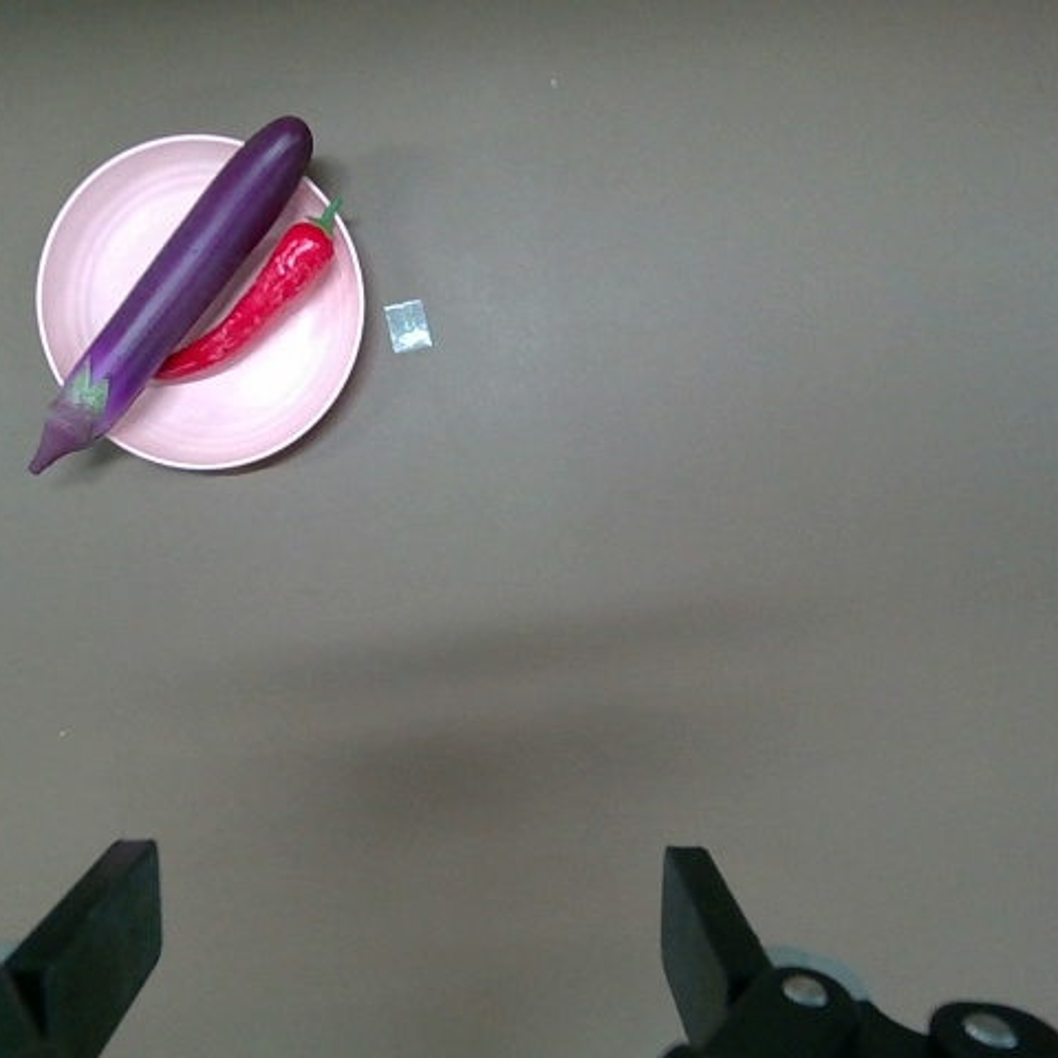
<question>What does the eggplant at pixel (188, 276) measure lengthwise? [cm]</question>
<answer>25.8</answer>
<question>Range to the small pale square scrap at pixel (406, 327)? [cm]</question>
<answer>53.5</answer>
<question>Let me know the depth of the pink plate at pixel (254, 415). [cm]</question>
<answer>53.3</answer>
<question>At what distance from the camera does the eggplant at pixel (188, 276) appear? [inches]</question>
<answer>18.9</answer>
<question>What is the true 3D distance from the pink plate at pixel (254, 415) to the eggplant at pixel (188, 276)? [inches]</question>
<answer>3.6</answer>
